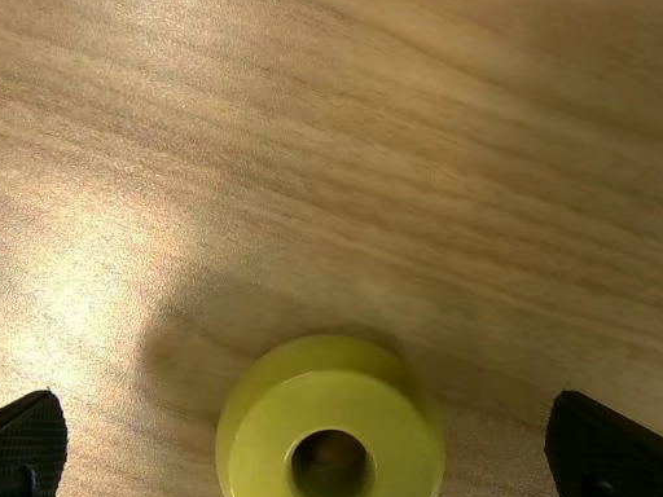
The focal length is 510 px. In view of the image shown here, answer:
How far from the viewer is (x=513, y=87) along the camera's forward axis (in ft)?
0.376

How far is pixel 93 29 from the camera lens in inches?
4.23

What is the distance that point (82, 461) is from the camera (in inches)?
4.60

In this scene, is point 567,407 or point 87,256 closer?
point 567,407

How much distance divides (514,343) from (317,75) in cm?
7.7

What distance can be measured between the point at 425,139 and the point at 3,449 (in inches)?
3.91

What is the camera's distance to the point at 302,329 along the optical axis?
0.117 meters

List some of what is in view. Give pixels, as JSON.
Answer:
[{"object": "yellow ring", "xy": [330, 453]}]

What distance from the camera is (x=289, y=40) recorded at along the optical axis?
0.110 metres

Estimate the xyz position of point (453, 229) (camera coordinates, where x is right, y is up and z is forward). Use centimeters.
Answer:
(2.8, 0.4, 11.7)

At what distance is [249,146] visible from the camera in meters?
0.112

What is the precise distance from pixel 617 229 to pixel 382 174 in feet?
0.184

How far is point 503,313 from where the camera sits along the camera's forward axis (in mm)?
119

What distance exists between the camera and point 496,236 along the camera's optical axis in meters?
0.118

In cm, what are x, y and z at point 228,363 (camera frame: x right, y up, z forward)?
(-2.4, -2.7, 11.7)

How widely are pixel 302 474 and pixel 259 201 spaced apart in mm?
60

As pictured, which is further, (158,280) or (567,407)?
(158,280)
